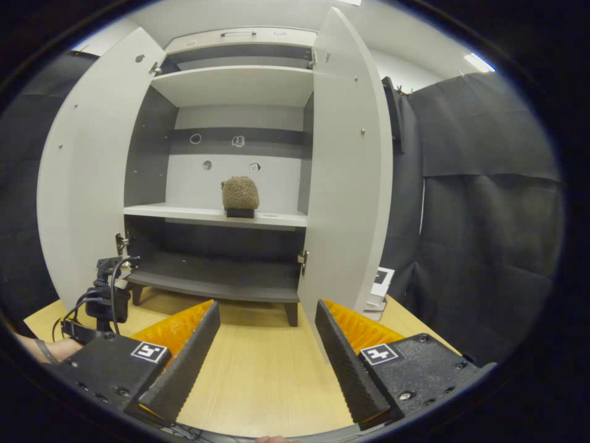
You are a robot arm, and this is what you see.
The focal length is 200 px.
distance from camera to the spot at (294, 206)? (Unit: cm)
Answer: Close to 65.3 cm.
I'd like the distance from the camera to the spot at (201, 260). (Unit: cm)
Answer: About 51.1 cm.
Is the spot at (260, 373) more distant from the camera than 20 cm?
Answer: yes
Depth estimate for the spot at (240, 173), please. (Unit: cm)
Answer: 60.7 cm, roughly.
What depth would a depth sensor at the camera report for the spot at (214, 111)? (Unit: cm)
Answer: Maybe 54.9 cm.
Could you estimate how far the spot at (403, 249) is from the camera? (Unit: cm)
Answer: Roughly 93.0 cm.
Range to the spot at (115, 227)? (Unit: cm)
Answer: Looks like 29.4 cm.
